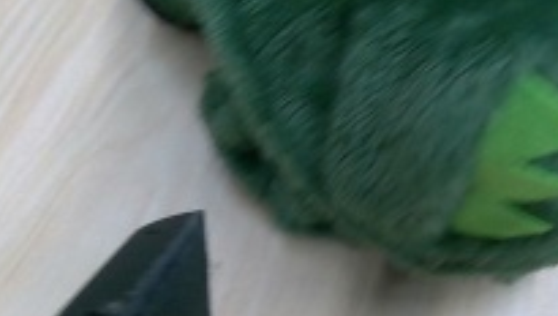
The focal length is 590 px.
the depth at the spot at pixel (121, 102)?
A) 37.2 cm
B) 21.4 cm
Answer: B
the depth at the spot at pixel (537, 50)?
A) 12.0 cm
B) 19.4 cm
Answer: A
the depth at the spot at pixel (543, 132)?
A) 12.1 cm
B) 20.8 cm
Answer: A
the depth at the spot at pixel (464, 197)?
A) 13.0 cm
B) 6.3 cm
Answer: A
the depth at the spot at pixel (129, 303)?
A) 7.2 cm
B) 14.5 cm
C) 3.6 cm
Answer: A
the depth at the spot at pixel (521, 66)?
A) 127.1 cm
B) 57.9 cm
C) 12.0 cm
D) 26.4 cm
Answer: C
